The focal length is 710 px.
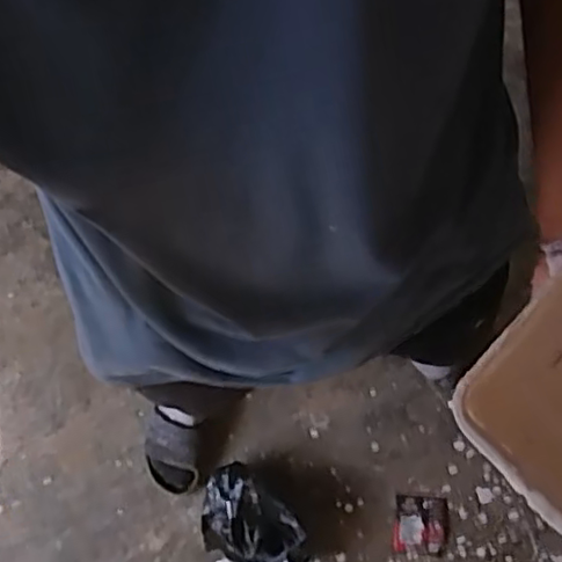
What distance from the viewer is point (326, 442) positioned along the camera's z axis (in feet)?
4.08

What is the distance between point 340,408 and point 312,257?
908 mm

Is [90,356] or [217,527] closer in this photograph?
[90,356]

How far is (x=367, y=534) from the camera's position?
118.5cm

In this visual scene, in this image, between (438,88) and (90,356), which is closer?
(438,88)

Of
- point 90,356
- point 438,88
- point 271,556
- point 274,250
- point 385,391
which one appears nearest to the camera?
point 438,88

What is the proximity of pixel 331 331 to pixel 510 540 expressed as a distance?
2.925 feet

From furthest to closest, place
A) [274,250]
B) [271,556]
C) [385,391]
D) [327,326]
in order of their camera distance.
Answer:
[385,391] > [271,556] > [327,326] > [274,250]

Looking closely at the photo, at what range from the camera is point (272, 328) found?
440mm

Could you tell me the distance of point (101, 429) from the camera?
126.8cm

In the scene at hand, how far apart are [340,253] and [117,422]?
0.98m

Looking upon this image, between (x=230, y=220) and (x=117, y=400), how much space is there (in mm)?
974

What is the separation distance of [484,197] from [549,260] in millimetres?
85

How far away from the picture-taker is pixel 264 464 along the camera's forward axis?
1239 millimetres

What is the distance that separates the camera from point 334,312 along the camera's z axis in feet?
1.37

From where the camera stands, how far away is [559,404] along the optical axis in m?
0.37

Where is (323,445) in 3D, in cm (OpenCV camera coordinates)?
(7.6, 28.8, 124.2)

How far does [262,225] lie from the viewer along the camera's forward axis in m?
0.37

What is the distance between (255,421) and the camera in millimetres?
1264

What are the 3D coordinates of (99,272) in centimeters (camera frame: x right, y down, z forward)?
(-11.1, -0.5, 44.0)

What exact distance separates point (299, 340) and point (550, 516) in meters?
0.19

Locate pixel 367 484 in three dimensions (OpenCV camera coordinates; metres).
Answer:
(0.149, 0.349, 1.212)

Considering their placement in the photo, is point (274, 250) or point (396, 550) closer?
point (274, 250)
